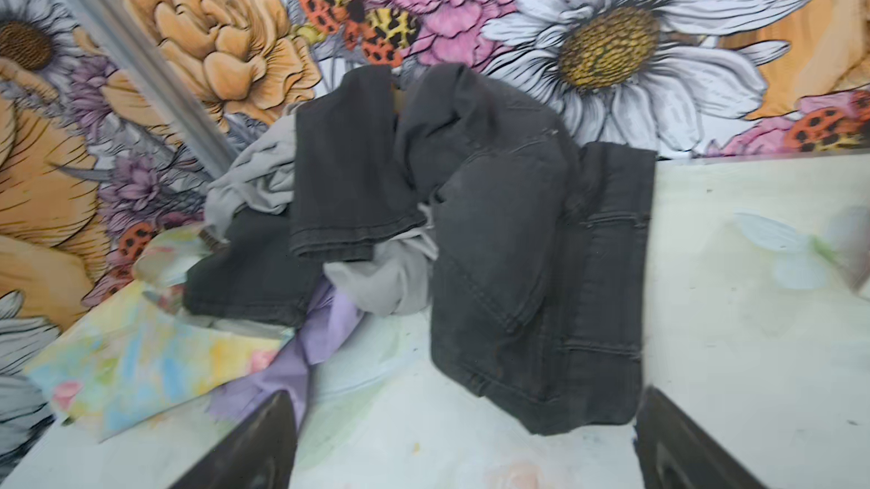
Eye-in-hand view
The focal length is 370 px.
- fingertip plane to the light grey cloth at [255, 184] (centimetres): 29
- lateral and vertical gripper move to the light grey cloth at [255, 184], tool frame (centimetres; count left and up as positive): [+22, -8]
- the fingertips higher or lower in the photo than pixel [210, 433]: higher
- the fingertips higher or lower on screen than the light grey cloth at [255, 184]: lower
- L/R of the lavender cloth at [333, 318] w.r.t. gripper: left
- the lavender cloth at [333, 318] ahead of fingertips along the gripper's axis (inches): 8
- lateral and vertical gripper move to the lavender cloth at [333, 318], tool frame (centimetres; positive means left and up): [+12, -16]
